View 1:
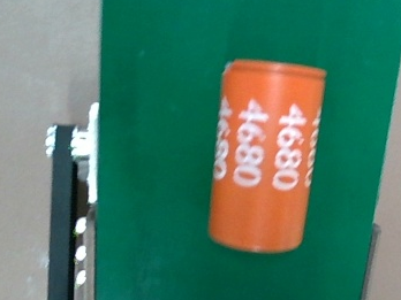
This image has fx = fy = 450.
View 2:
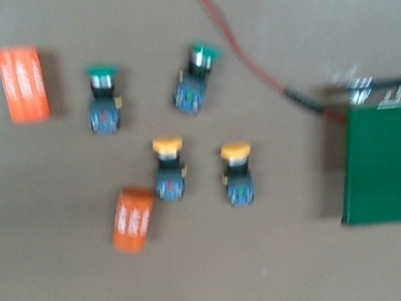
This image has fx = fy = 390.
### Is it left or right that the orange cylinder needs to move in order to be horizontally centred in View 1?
left

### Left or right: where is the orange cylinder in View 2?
left

